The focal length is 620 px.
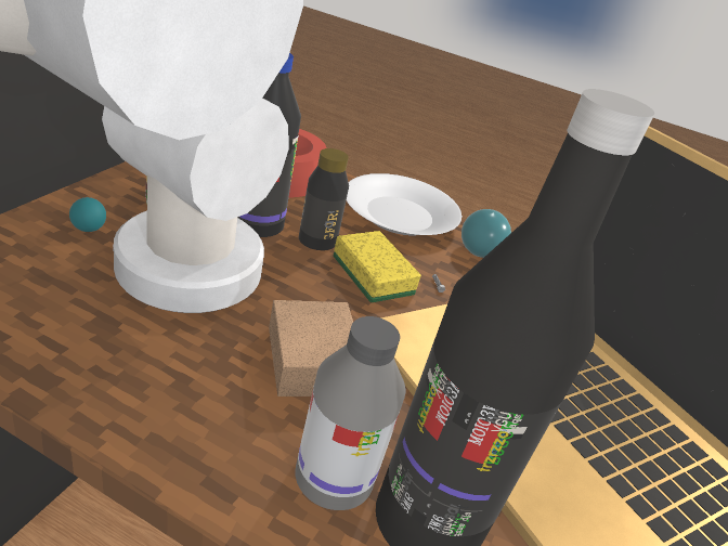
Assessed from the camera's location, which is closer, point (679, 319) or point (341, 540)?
point (341, 540)

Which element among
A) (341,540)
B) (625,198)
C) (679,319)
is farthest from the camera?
(625,198)

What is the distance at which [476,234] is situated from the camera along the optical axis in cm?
70.7

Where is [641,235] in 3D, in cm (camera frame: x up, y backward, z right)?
(3.5, -59.1, 26.0)

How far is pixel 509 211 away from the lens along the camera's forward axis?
9.247 ft

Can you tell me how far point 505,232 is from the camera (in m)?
0.708

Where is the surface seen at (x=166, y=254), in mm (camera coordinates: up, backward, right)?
(17, -548, -177)

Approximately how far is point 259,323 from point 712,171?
417 millimetres

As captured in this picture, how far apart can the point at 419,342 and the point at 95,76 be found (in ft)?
1.325

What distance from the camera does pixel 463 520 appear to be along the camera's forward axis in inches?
14.58

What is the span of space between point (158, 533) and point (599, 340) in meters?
1.022

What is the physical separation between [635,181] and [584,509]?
0.311m

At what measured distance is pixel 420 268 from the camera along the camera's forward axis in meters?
0.694

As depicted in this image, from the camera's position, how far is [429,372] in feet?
1.141

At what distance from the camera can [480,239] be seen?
706mm

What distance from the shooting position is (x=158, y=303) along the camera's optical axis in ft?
1.773

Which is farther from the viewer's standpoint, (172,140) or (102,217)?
(102,217)

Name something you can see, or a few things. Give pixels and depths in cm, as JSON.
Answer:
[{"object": "bottle", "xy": [351, 417], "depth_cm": 37.0}, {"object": "ball", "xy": [88, 215], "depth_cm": 59.8}, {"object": "box", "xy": [304, 341], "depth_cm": 50.2}]
